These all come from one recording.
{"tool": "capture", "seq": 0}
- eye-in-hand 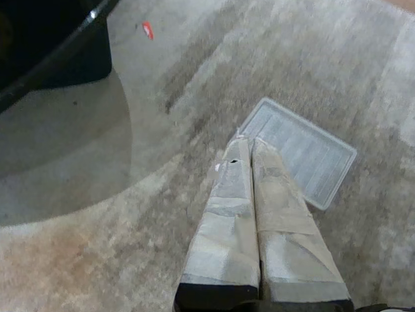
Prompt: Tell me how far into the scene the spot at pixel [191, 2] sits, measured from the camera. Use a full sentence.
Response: The spot at pixel [191, 2] lies at roughly 0.974 m from the camera.

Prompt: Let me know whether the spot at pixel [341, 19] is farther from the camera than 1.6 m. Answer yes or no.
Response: no

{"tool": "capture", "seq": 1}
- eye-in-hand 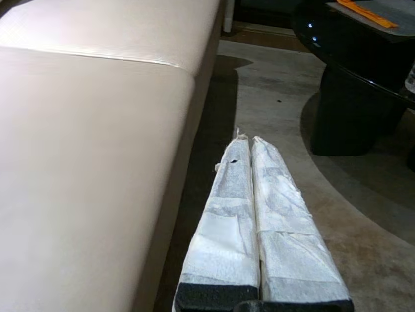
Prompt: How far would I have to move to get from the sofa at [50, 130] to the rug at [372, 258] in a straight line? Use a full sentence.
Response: The real-world distance between the sofa at [50, 130] and the rug at [372, 258] is approximately 0.846 m.

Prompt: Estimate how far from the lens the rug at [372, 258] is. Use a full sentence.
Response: The estimated depth of the rug at [372, 258] from the camera is 0.857 m.

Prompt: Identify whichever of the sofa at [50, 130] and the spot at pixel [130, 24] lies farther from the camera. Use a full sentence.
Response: For the sofa at [50, 130] versus the spot at pixel [130, 24], the deeper object is the spot at pixel [130, 24].

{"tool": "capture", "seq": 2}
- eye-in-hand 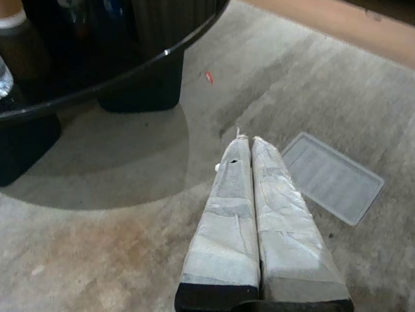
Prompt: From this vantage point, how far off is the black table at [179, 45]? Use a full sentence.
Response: The black table at [179, 45] has a depth from the camera of 0.507 m.

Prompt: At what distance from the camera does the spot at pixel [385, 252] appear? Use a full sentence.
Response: The spot at pixel [385, 252] has a depth from the camera of 0.734 m.

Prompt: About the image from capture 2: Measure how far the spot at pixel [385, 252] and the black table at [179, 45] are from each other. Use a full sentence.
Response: The segment joining the spot at pixel [385, 252] and the black table at [179, 45] has a length of 0.655 m.

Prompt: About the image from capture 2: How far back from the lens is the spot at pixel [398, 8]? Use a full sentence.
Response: The spot at pixel [398, 8] is at a depth of 1.439 m.

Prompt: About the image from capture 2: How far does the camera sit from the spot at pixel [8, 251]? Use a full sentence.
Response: The camera is separated from the spot at pixel [8, 251] by 0.753 m.

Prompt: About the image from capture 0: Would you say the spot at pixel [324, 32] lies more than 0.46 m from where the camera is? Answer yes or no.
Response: yes

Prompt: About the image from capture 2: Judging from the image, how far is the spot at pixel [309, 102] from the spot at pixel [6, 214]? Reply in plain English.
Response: Straight-line distance, the spot at pixel [309, 102] to the spot at pixel [6, 214]: 0.929 m.

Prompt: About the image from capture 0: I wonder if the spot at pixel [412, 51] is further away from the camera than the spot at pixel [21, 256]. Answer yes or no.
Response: yes

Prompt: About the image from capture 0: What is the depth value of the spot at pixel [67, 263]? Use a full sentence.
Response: Seen from the camera, the spot at pixel [67, 263] lies at a depth of 0.649 m.

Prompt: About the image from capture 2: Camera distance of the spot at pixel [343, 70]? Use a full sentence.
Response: Looking through the camera, the spot at pixel [343, 70] is about 1.156 m away.

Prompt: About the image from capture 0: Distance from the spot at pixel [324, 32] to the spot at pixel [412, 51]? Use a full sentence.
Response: distance from the spot at pixel [412, 51] to the spot at pixel [324, 32] is roughly 0.263 m

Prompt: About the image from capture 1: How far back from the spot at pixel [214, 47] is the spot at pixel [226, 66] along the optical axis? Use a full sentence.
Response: The distance from the camera to the spot at pixel [226, 66] exceeds that to the spot at pixel [214, 47] by 0.634 m.

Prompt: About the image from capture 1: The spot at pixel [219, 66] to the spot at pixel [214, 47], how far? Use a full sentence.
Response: Measured point to point, the spot at pixel [219, 66] and the spot at pixel [214, 47] are 0.630 m apart.

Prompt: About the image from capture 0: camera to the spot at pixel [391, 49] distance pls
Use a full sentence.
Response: The spot at pixel [391, 49] lies at roughly 0.920 m from the camera.

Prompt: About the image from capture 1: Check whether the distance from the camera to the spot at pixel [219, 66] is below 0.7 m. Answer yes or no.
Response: no

